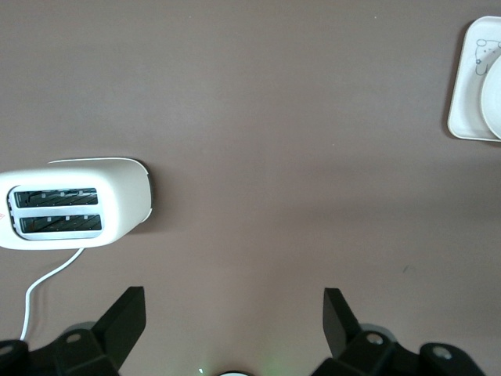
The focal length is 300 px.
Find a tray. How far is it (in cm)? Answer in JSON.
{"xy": [466, 102], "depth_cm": 57.7}
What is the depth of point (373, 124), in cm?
59.6
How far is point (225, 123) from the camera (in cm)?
59.7
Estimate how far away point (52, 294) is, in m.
0.669
